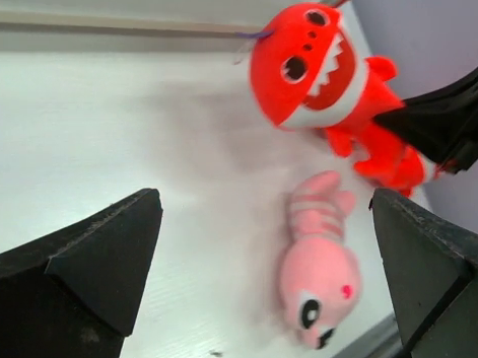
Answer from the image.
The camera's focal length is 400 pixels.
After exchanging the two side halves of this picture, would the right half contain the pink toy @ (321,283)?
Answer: No
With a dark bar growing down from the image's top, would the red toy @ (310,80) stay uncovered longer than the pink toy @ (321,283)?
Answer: No
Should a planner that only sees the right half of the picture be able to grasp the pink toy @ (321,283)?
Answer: Yes
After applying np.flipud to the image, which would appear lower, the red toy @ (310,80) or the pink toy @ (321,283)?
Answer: The red toy
